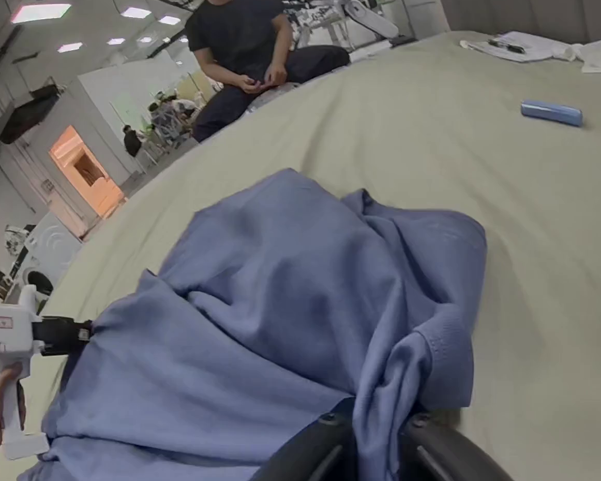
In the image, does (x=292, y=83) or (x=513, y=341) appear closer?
(x=513, y=341)

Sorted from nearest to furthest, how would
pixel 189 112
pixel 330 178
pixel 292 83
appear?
pixel 330 178, pixel 292 83, pixel 189 112

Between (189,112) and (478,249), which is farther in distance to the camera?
(189,112)

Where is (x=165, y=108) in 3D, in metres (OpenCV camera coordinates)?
(-2.915, -2.726, 5.500)

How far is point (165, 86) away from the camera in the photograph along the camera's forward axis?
603.9 cm

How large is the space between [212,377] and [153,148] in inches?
275.95

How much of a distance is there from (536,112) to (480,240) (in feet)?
0.67

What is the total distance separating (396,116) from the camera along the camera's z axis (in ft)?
1.10

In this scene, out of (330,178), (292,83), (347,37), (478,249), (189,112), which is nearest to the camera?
(478,249)

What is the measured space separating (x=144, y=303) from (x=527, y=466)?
10.61 inches

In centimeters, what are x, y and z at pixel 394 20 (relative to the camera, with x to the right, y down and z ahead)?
(105.1, -310.4, 325.9)

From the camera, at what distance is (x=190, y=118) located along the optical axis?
604.4 centimetres

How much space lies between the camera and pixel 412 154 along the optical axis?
0.825 feet

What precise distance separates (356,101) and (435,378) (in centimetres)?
47.3

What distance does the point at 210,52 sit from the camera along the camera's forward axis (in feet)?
4.27

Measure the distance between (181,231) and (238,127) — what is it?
0.53 meters

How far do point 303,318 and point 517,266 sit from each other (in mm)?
116

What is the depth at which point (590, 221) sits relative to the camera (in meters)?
0.11

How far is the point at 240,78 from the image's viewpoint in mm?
1286

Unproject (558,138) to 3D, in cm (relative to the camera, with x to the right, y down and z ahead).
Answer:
(21.0, -9.9, 17.5)

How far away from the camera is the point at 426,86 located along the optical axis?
38.4 cm

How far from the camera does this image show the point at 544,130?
0.19m

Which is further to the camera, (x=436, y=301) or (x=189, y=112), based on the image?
(x=189, y=112)
